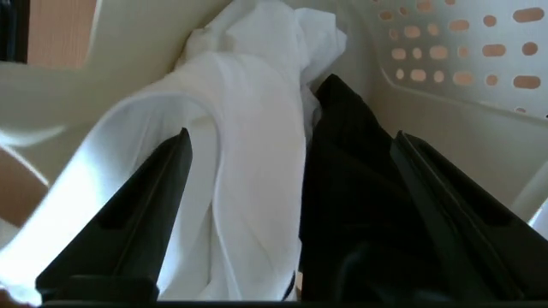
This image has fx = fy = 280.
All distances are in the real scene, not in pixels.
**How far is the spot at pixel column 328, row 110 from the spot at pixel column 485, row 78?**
About 184 millimetres.

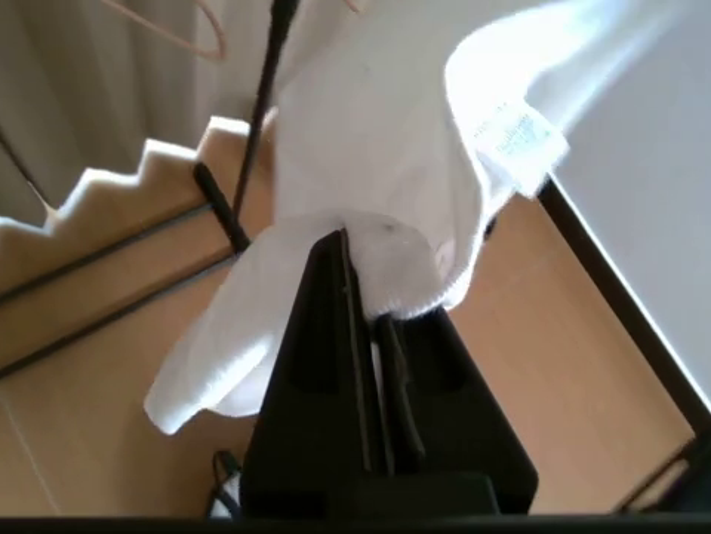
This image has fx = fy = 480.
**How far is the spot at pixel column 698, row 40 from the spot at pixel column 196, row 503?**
About 1594 millimetres.

